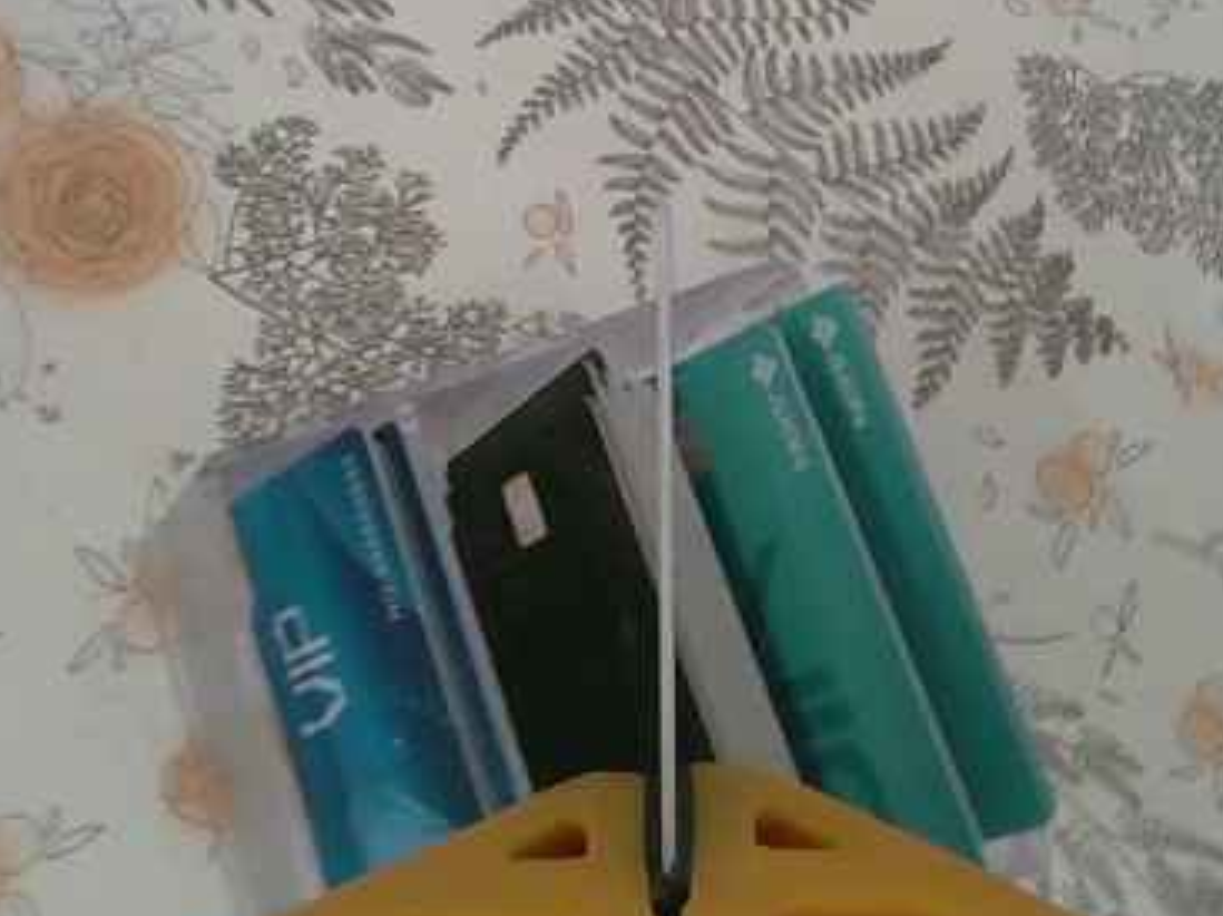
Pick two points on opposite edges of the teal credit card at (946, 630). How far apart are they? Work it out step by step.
Real size ≈ 8.6 cm
Edge pixels: (812, 299), (1028, 832)
Size in the image = √((1028 − 812)² + (832 − 299)²) = 575 px
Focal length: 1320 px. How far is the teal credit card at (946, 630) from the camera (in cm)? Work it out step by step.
Distance from the camera = focal length × real size / size in the image = 1320 × 8.6 / 575 = 19.7 cm
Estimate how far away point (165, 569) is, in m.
0.246
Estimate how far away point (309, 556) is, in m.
0.214
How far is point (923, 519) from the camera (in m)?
0.199
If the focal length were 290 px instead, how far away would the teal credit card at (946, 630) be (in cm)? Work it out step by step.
Distance from the camera = focal length × real size / size in the image = 290 × 8.6 / 575 = 4.3 cm
